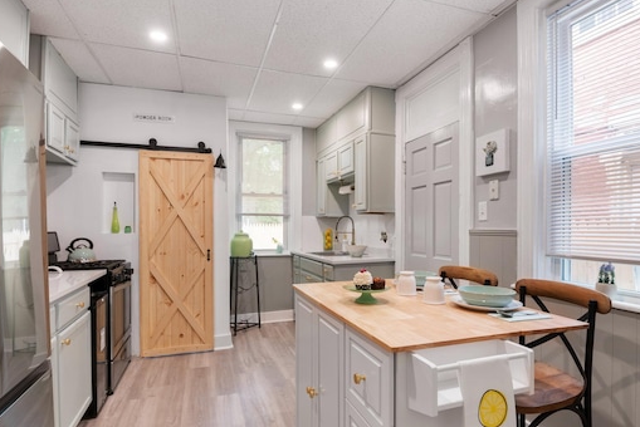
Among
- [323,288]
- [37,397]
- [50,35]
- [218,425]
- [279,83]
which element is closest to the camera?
[37,397]

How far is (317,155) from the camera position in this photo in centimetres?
466

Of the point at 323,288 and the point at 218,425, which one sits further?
the point at 218,425

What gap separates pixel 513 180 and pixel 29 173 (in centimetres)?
205

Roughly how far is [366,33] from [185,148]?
6.34 ft

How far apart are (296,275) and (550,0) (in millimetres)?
3632

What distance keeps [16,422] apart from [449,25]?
8.64ft

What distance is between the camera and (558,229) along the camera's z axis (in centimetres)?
109

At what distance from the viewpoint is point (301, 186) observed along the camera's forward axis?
4686 mm

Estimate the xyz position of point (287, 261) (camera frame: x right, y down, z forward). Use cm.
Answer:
(-38, 60, 450)

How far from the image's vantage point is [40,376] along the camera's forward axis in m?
1.20

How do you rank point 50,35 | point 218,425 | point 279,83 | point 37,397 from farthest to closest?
point 279,83 > point 50,35 > point 218,425 > point 37,397

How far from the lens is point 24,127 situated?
1.13 metres

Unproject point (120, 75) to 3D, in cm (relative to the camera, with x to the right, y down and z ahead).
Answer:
(-159, -109, 315)

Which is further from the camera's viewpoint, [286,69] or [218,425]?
[286,69]

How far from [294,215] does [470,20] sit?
3019 millimetres

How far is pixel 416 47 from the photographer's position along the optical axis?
253 centimetres

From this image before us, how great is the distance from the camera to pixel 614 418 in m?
1.38

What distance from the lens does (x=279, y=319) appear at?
4.43m

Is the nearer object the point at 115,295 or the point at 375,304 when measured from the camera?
the point at 375,304

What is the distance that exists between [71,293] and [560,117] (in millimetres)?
2215

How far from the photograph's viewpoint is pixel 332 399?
4.32 feet

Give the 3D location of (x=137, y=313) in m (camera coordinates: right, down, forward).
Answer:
(-1.56, 0.87, 3.27)
